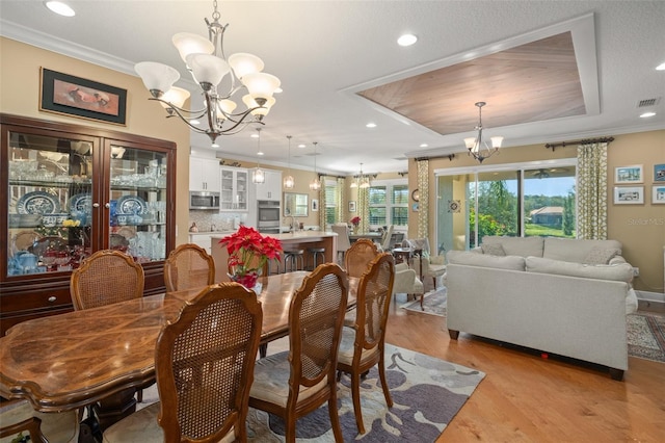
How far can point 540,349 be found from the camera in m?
3.02

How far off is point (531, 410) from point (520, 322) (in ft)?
3.26

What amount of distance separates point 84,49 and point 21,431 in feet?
9.16

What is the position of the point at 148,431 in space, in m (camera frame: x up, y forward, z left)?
(-0.80, 1.25, 0.70)

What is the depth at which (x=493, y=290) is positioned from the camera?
10.6ft

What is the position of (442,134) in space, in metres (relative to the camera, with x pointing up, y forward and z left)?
(1.55, 5.89, -1.96)

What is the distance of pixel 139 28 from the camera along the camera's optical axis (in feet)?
7.94

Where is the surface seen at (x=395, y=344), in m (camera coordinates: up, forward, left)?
(-1.25, 3.34, -0.64)

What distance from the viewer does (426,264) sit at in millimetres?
5281

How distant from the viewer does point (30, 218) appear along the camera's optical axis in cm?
250

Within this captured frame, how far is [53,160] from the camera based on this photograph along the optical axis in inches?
103

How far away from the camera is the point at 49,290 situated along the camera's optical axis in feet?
8.18

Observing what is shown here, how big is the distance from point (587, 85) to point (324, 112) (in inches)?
118

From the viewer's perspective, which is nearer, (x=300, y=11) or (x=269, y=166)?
(x=300, y=11)

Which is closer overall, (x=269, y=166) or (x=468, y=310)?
(x=468, y=310)

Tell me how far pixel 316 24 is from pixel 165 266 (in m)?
2.08

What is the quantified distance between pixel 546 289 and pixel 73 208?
4.11 m

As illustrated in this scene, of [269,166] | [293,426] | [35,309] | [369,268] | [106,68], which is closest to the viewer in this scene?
[293,426]

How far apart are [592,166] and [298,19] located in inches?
222

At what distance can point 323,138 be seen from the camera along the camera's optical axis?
6031mm

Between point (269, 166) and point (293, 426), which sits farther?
point (269, 166)

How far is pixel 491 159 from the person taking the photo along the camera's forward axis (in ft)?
21.8

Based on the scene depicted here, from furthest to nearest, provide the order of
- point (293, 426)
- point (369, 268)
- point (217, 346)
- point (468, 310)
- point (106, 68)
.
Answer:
point (468, 310) > point (106, 68) > point (369, 268) > point (293, 426) > point (217, 346)
